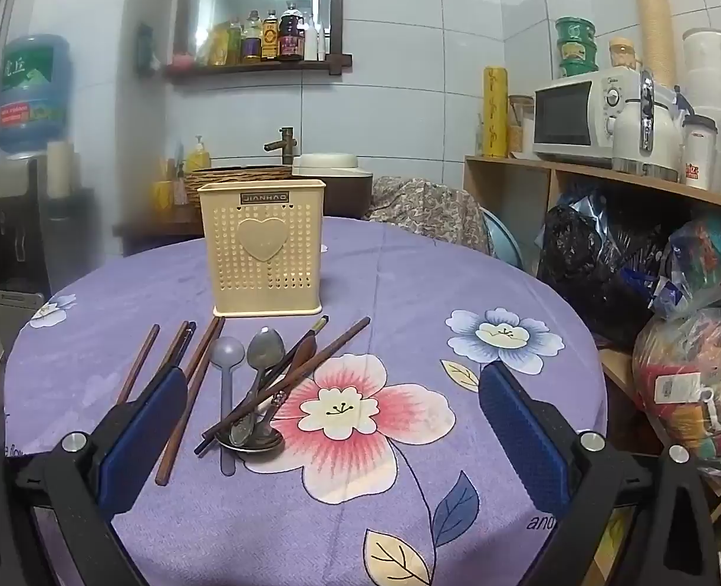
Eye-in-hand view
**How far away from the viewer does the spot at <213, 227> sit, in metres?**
The depth is 0.373 metres.

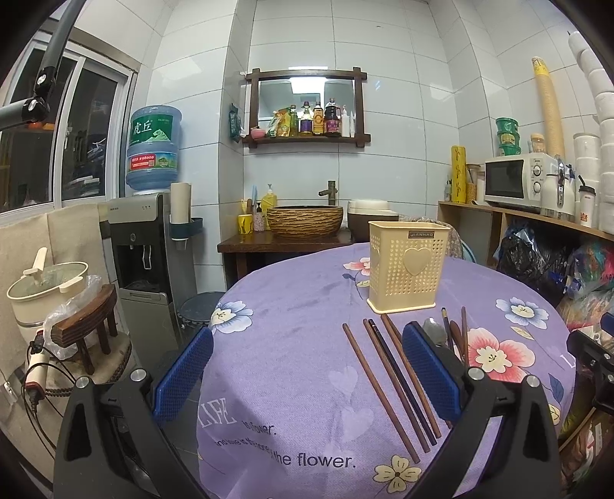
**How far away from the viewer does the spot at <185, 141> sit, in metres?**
The depth is 0.948 metres.

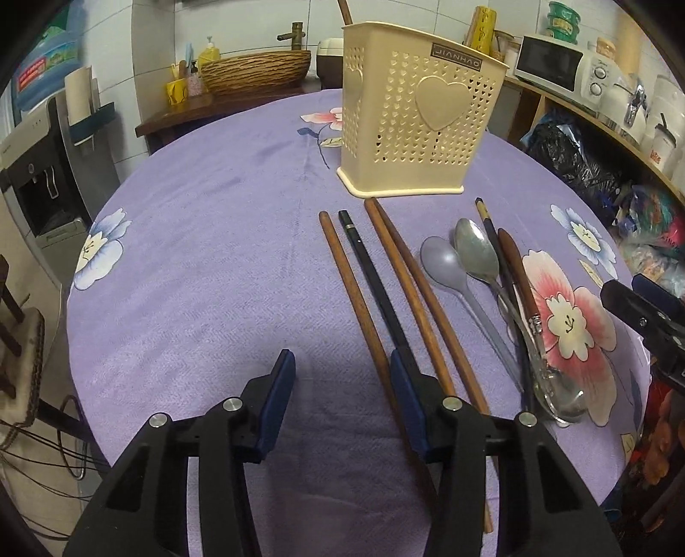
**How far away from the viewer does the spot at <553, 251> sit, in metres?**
The depth is 0.213 metres.

